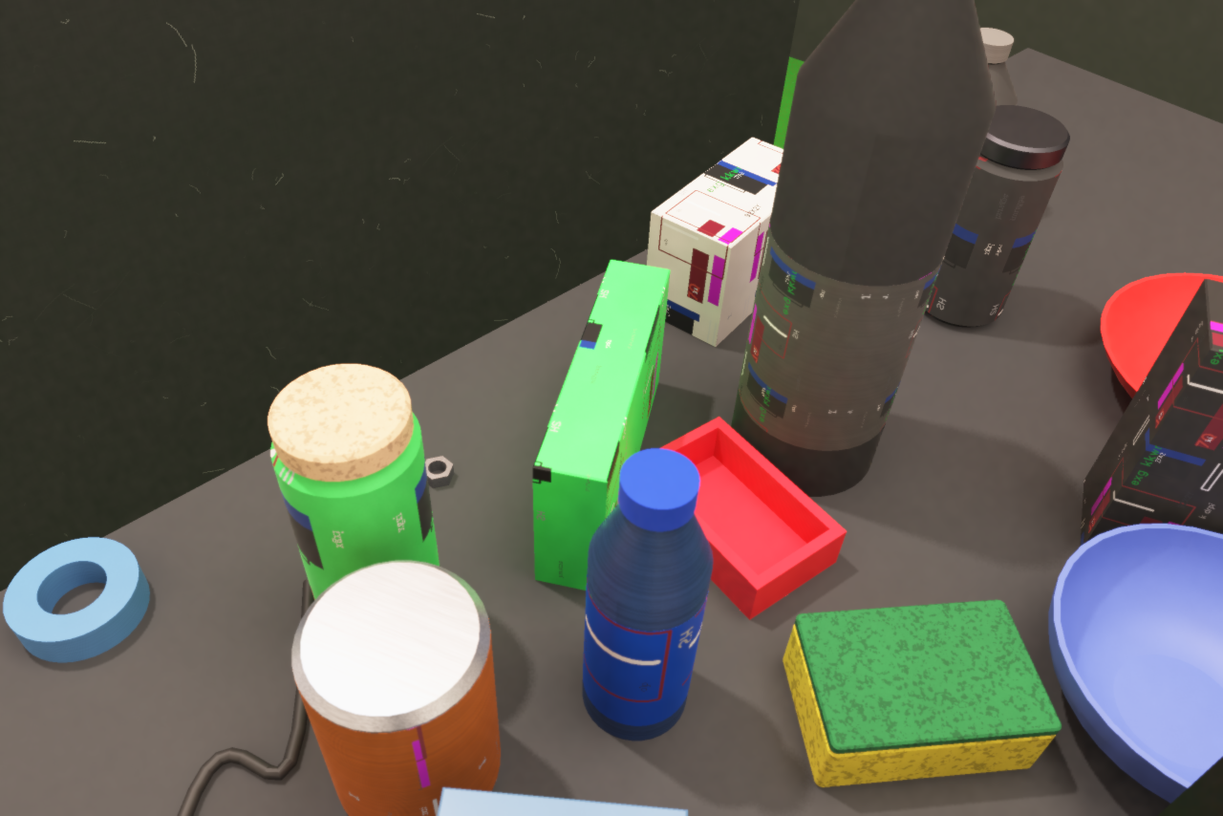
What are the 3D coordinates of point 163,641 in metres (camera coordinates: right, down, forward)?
(-0.223, 0.116, 0.479)

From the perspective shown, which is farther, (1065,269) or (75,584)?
(1065,269)

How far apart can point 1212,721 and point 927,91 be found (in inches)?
13.17

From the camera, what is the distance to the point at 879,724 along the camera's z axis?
420mm

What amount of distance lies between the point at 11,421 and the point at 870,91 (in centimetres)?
72.5

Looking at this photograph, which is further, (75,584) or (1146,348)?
(1146,348)

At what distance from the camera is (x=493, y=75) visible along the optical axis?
937mm

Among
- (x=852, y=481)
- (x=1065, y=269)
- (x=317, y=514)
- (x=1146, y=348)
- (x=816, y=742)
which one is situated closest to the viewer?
(x=317, y=514)

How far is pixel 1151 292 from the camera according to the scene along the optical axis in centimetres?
66.7

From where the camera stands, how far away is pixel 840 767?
425 millimetres

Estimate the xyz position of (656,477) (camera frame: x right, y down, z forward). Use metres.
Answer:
(0.017, 0.026, 0.358)

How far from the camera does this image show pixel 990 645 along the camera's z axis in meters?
0.451

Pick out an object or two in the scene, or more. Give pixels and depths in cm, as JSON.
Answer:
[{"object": "tray", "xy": [755, 520], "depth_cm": 54.5}, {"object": "jar", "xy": [352, 472], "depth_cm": 37.7}]

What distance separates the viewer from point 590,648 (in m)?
0.422

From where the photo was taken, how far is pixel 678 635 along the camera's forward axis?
1.291ft

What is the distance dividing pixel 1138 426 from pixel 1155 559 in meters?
0.069

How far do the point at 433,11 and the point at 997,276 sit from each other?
20.98 inches

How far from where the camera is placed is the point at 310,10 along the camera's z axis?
76.9 cm
